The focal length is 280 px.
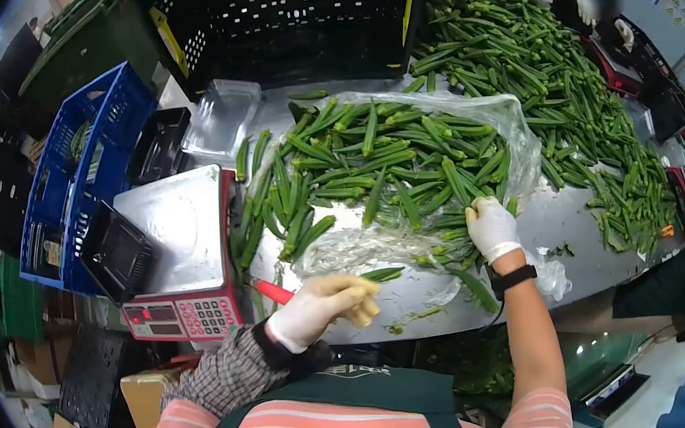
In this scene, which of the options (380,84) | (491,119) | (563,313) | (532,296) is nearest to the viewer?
(532,296)

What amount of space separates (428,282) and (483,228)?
15.9cm

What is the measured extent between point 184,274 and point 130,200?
22.4cm

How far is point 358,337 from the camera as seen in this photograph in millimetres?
456

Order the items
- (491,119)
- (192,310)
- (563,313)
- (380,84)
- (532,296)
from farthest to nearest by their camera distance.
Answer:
(563,313)
(380,84)
(491,119)
(192,310)
(532,296)

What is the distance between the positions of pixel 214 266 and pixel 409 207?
1.150 feet

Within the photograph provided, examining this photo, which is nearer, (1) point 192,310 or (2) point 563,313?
(1) point 192,310

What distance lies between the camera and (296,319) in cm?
27.6

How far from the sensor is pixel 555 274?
426mm

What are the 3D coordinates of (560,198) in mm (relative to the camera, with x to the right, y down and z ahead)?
(516, -37, 507)

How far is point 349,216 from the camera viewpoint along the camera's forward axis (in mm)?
527

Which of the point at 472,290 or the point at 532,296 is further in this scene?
the point at 472,290

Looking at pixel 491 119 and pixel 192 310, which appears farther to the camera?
pixel 491 119

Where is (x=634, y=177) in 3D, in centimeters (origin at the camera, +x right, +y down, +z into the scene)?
(89.8, -11.3, 48.0)

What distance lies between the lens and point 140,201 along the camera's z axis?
17.66 inches

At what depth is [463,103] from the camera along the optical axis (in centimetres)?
50.0

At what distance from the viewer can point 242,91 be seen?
60.6cm

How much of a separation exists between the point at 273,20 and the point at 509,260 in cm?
90.0

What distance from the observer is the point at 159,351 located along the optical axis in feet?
3.762

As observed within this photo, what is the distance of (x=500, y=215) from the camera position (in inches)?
14.37

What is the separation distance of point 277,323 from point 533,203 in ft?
1.841

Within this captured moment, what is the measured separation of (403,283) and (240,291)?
0.987ft

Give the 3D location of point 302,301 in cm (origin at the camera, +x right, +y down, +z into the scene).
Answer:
(-4.5, 9.3, 28.4)
